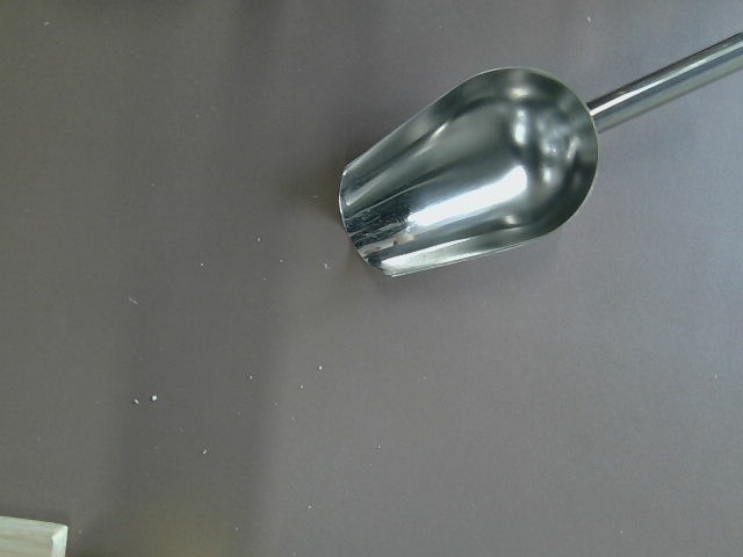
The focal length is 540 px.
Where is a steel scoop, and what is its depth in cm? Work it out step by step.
Location: (470, 168)
Endpoints: (500, 68), (586, 196)
Apparent span = √((586 - 500)² + (196 - 68)²) = 154 px
True span ≈ 8.7 cm
Depth = focal length × true span / apparent span = 540 × 8.7 / 154 = 30.5 cm
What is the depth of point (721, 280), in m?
0.349
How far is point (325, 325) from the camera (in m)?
0.337
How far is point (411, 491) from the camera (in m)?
0.342
